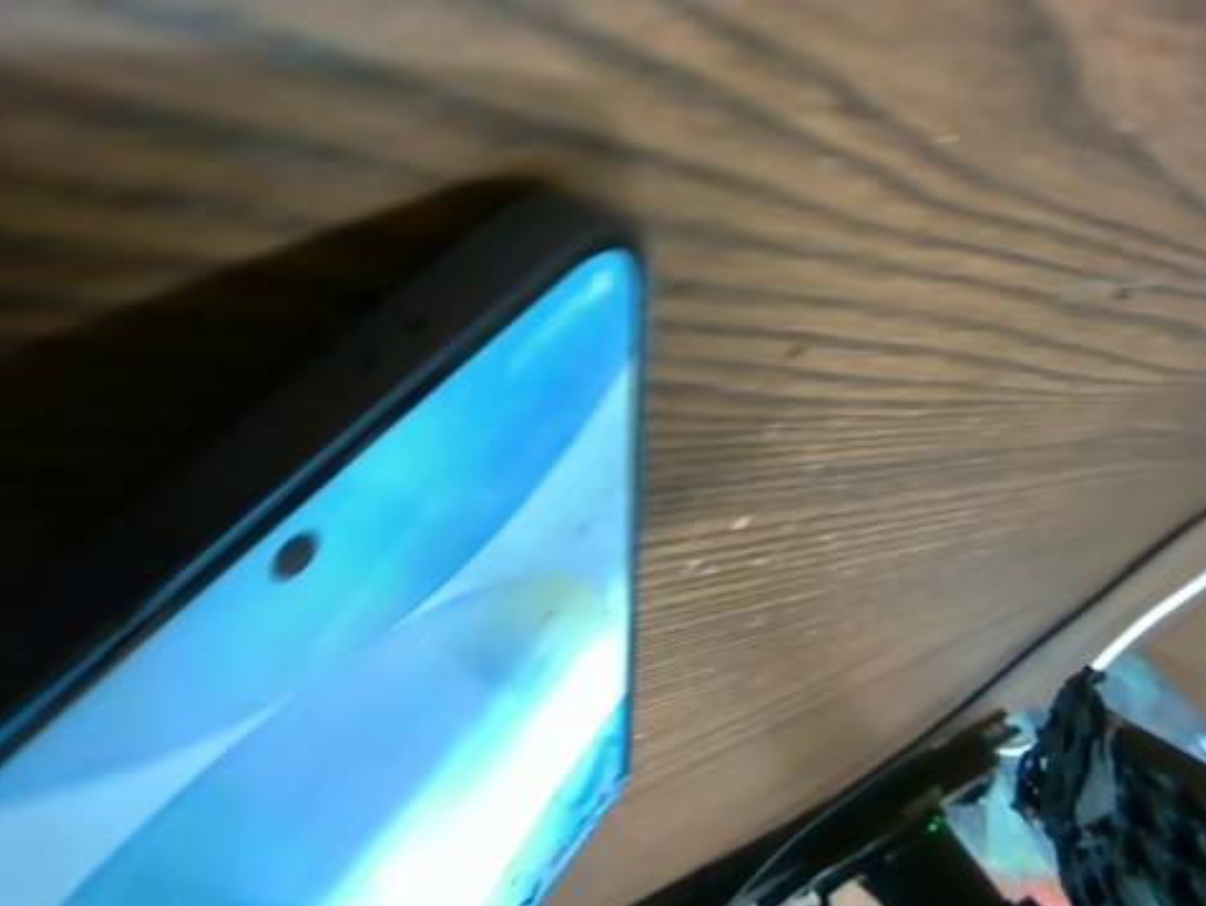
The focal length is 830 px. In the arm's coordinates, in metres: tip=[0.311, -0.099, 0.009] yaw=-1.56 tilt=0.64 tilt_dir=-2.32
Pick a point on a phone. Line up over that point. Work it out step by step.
Phone: at (408, 520)
Where the gripper would land: (496, 581)
Gap right in the picture ≈ -0.011 m
Gap up in the picture ≈ 0.038 m
Picture right, in the arm's axes = (cos(yaw), sin(yaw)) = (cos(-1.56), sin(-1.56)) = (0.011, -1.000)
Picture up, in the arm's axes = (-sin(yaw), cos(yaw)) = (1.000, 0.011)
Move = gap right * picture right + gap up * picture up = -0.011 * (0.011, -1.000) + 0.038 * (1.000, 0.011) = (0.038, 0.011) m
New position = tip + move = (0.311, -0.099) + (0.038, 0.011) = (0.349, -0.088) m
Length of the move = sqrt(0.038^2 + 0.011^2) = 0.040 m
Already lined up (within 0.02 m)? 0.040 >= 0.02, so no
